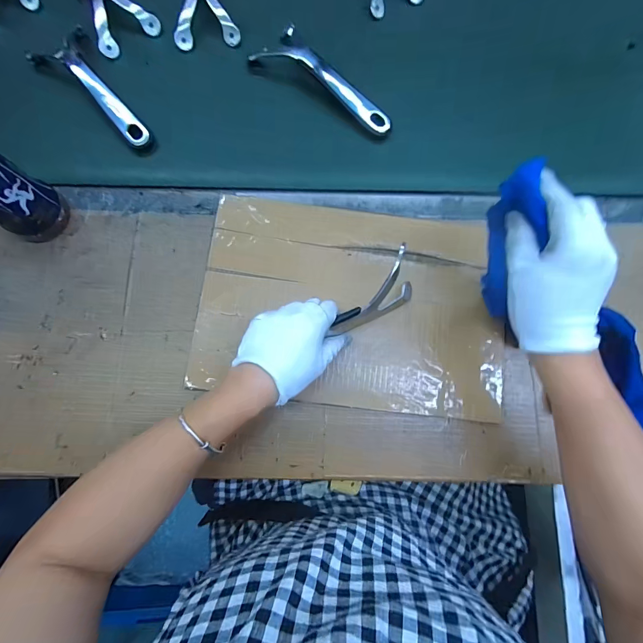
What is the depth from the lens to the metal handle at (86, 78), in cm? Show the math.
Edge pixels: (66, 35), (142, 150)
Actual size across the line of sight ≈ 18.2 cm
Apparent size = √((142 − 66)² + (150 − 35)²) = 138 px
Focal length ≈ 340 px
Distance = focal length × actual size ÷ apparent size = 340 × 18.2 ÷ 138 = 44.8 cm
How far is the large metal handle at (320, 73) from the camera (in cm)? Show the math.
Edge pixels: (250, 54), (389, 132)
Actual size across the line of sight ≈ 21.6 cm
Apparent size = √((389 − 250)² + (132 − 54)²) = 159 px
Distance = focal length × actual size ÷ apparent size = 340 × 21.6 ÷ 159 = 46.2 cm
